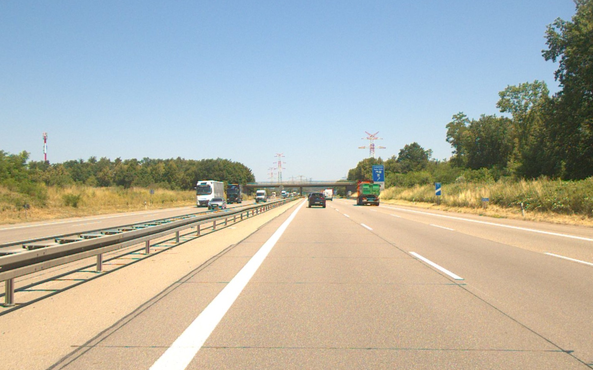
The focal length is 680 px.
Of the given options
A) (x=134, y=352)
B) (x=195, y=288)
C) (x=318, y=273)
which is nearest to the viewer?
(x=134, y=352)

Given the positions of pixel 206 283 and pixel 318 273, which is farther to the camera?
pixel 318 273

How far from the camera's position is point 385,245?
1997cm

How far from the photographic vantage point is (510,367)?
19.5 ft

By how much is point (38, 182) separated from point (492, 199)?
44229 millimetres

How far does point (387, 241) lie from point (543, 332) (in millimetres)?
14545

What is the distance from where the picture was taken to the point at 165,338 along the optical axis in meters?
7.22

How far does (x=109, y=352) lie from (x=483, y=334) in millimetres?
3922

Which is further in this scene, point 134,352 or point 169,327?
point 169,327

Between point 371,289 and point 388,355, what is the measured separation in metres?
4.40

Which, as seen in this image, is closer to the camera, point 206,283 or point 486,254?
point 206,283

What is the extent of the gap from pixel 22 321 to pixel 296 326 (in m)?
3.29

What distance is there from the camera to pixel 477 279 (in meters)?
12.3

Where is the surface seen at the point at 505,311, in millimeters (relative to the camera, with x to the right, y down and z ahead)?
(2779, 1605, 8869)

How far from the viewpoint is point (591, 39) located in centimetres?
5643

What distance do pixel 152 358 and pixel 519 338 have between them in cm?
380

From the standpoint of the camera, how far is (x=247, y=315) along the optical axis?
865cm

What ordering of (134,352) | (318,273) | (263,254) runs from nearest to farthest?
(134,352), (318,273), (263,254)

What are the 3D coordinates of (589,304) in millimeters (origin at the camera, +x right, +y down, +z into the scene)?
(4143, 1618, 9421)

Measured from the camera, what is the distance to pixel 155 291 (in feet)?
35.2

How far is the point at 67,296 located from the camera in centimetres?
1031

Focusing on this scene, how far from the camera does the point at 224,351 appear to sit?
21.7 ft

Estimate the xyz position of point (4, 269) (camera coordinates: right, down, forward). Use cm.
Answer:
(-360, 100, 855)
